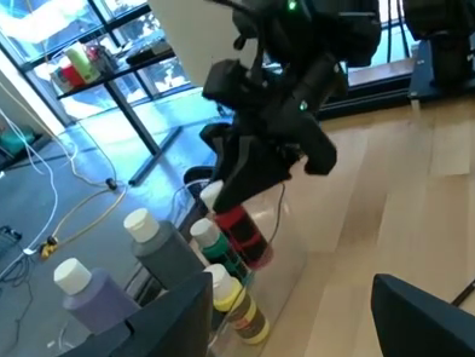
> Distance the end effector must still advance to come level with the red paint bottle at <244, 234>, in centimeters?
27.4cm.
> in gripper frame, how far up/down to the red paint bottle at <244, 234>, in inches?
Down 3.6in.
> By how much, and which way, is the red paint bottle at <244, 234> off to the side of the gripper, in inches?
Left 0.9in.
